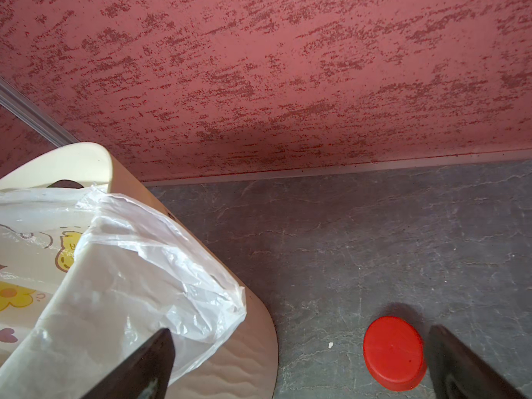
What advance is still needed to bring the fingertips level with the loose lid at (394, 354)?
123 millimeters from the fingertips.
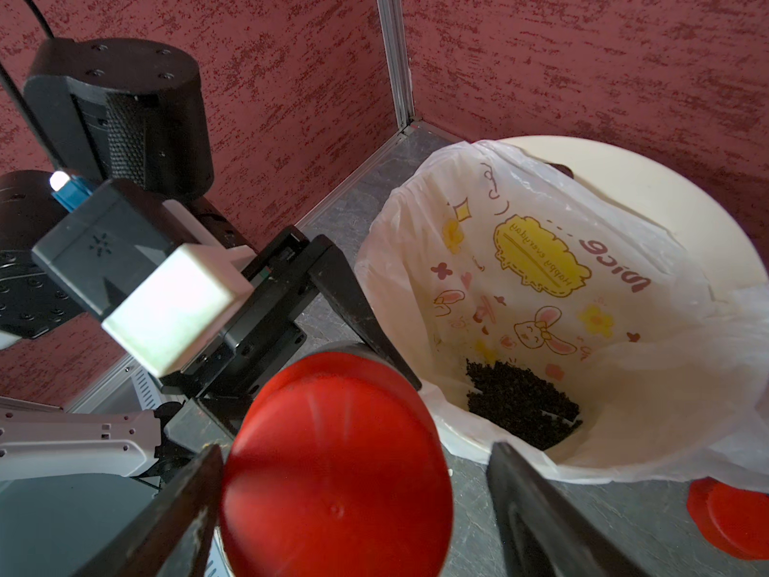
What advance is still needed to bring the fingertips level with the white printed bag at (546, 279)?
259 millimeters from the fingertips.
